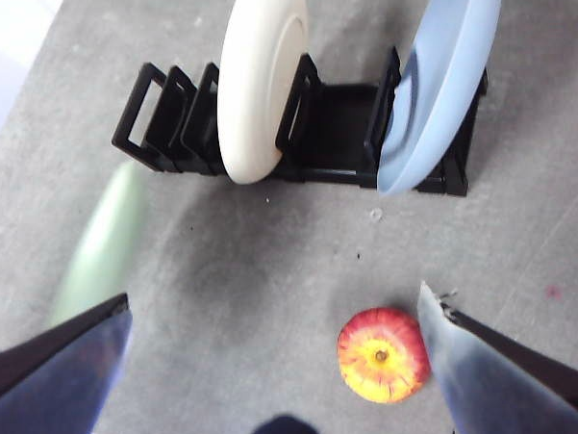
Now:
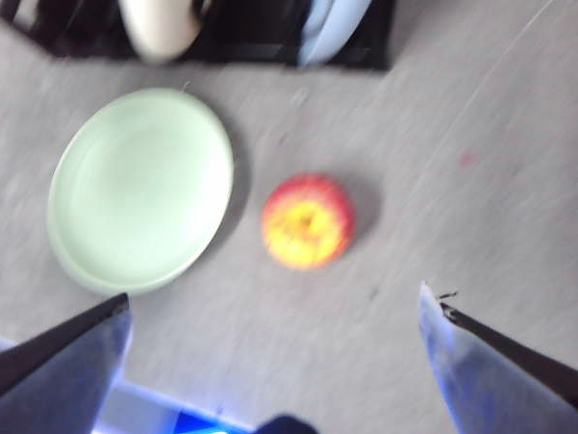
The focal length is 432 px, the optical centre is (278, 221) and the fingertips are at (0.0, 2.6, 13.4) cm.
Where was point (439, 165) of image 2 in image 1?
[523, 297]
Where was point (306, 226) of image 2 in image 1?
[381, 363]
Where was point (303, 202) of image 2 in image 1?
[378, 338]
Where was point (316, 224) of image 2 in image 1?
[393, 360]
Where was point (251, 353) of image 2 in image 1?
out of view
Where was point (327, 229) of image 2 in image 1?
[403, 369]
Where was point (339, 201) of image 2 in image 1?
[415, 342]
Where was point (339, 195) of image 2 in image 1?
[414, 337]
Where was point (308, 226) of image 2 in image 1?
[384, 360]
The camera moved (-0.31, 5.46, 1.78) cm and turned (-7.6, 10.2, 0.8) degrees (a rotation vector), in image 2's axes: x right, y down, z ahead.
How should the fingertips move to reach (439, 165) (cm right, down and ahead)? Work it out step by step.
Same point in image 1: (523, 297)
Lens distortion: small
With the camera's turn undone = (523, 297) rotated by (7.6, -10.2, -0.8) degrees = (428, 233)
Parallax in y = 233 - 165 = 68 px
Pixels from centre = 233 - 221 = 12 px
Depth = (focal length * move down - pixels from centre * move ahead) / parallax = (432 * 5.46 - 12 * 1.78) / 68 = (2358.72 - 21.36) / 68 = 2337.36 / 68 = 34.4 cm
Right of the camera = (x - centre x) * depth / focal length = (439 - 278) * 34.4 / 432 = 12.8 cm
Down from the camera = (y - centre y) * depth / focal length = (165 - 221) * 34.4 / 432 = -4.5 cm
From the fingertips = (right, down, depth) - fingertips = (12.8, -4.5, 34.4) - (0.0, 2.6, 13.4) = (12.8, -7.1, 21.0) cm
Would the fingertips close on that exact spot? no
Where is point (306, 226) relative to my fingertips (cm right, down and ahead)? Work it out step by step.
Same point in image 1: (381, 363)
Lens distortion: small
With the camera's turn undone = (381, 363) rotated by (7.6, -10.2, -0.8) degrees = (302, 298)
Parallax in y = 298 - 226 = 72 px
Pixels from centre = 298 - 221 = 77 px
Depth = (focal length * move down - pixels from centre * move ahead) / parallax = (432 * 5.46 - 77 * 1.78) / 72 = (2358.72 - 137.06) / 72 = 2221.66 / 72 = 30.9 cm
Right of the camera = (x - centre x) * depth / focal length = (306 - 278) * 30.9 / 432 = 2.0 cm
Down from the camera = (y - centre y) * depth / focal length = (226 - 221) * 30.9 / 432 = 0.4 cm
From the fingertips = (right, down, depth) - fingertips = (2.0, 0.4, 30.9) - (0.0, 2.6, 13.4) = (2.0, -2.2, 17.5) cm
Would the fingertips close on that exact spot? no
